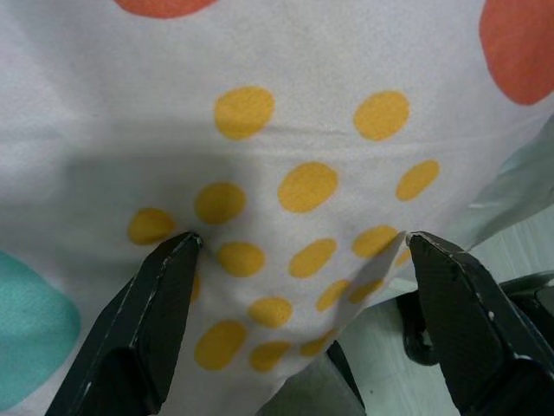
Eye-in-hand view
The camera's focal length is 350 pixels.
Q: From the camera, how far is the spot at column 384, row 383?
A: 66.7 cm.
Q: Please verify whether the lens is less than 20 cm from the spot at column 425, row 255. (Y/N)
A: Y.
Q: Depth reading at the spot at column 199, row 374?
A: 12.0 cm.
